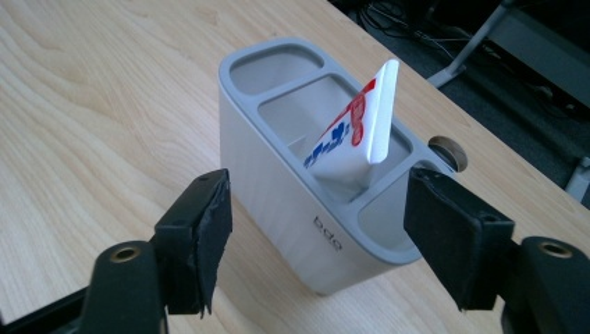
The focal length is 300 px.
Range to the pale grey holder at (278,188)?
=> 6.8 inches
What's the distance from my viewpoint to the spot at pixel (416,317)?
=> 9.4 inches
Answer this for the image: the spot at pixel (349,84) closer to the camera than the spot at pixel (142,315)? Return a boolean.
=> false
